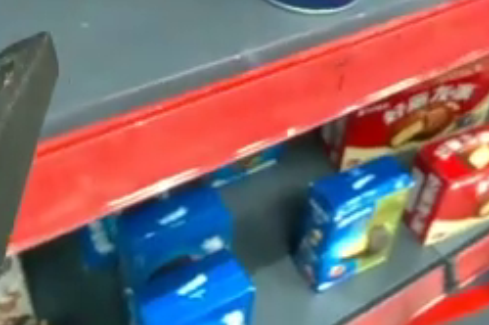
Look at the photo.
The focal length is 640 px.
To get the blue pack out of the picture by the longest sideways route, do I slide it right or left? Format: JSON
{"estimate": "left"}
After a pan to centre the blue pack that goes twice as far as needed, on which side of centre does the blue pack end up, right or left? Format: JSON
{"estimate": "left"}
